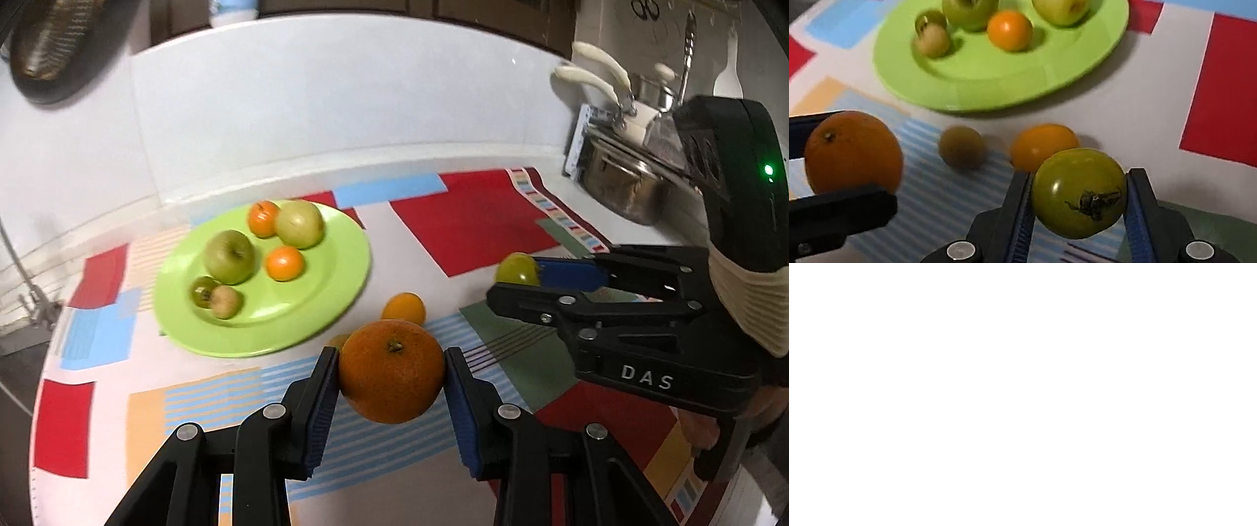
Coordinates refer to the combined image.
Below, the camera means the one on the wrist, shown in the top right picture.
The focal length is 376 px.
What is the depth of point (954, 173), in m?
0.212
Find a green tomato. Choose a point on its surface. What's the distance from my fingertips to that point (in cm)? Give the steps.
Where the fingertips would meet: pixel (1081, 181), depth ≈ 12.9 cm
Green tomato: pixel (1078, 193), depth ≈ 10.2 cm
Ahead = object depth - fingertip depth = 10.2 - 12.9 = -2.7 cm
Right of the fingertips ≈ -0.1 cm
Down from the fingertips ≈ -0.4 cm
Total distance = √(ahead² + right² + down²) = √((-2.7)² + (-0.1)² + (-0.4)²) = 2.7 cm
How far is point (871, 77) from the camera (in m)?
0.286
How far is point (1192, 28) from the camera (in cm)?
30.2
